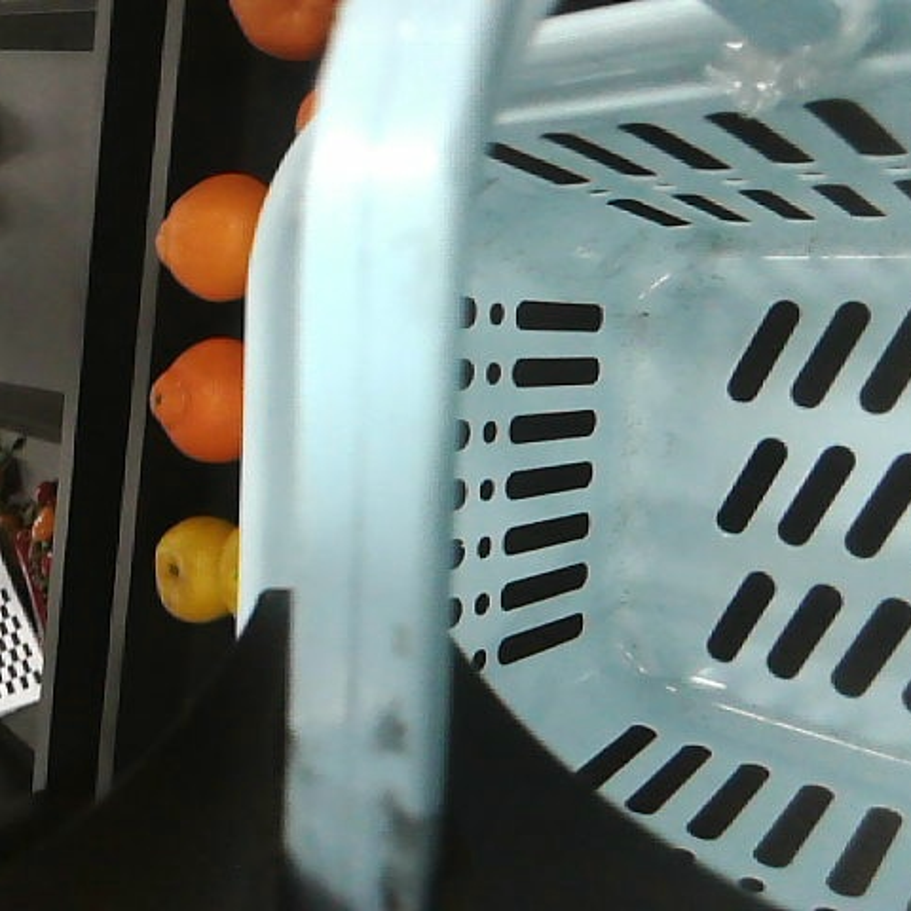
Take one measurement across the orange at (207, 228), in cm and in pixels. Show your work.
True size ≈ 8.8 cm
Endpoints: (194, 293), (219, 174)
Size in pixels = √((219 − 194)² + (293 − 174)²) = 122 px
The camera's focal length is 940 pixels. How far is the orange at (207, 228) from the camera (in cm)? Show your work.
Depth = focal length × true size / size in pixels = 940 × 8.8 / 122 = 67.8 cm
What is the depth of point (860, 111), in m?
0.164
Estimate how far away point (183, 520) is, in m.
0.733
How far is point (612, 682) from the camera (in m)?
0.306
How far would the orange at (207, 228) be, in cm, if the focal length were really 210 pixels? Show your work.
Depth = focal length × true size / size in pixels = 210 × 8.8 / 122 = 15.1 cm
